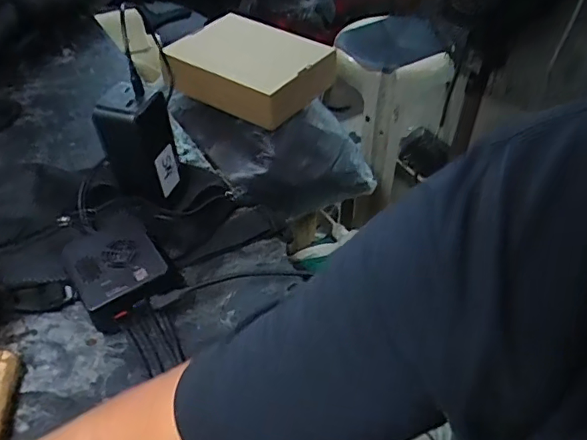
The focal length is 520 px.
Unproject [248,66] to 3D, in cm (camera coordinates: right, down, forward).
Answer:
(-10.1, -34.6, 116.3)

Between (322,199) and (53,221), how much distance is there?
0.55m

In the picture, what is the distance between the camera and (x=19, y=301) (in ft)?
1.56

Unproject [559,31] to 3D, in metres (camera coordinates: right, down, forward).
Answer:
(0.349, -0.248, 0.678)

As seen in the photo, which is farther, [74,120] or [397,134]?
[397,134]

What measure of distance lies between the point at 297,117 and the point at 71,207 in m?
0.51

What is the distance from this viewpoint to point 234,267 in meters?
0.51

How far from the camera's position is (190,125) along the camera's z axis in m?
0.94

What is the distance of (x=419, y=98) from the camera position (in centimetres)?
116.3

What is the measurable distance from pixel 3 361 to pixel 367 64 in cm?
87.5

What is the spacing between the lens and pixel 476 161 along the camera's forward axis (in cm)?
18.8

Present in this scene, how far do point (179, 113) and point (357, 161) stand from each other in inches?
13.51

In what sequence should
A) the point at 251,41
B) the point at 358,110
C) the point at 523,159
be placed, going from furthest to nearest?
the point at 358,110 > the point at 251,41 > the point at 523,159

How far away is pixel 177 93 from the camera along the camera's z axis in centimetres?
99.4

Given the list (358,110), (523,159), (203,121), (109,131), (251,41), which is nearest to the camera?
(523,159)

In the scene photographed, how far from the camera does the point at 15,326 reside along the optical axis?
46.1 centimetres

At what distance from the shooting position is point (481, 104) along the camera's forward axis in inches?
31.13

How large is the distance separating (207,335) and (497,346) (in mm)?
326

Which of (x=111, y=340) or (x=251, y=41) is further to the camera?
(x=251, y=41)

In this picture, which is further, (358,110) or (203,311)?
(358,110)

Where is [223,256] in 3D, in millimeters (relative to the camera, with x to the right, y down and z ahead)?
(-69, 36, 515)

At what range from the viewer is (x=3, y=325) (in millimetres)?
462

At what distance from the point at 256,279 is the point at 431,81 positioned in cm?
79.0
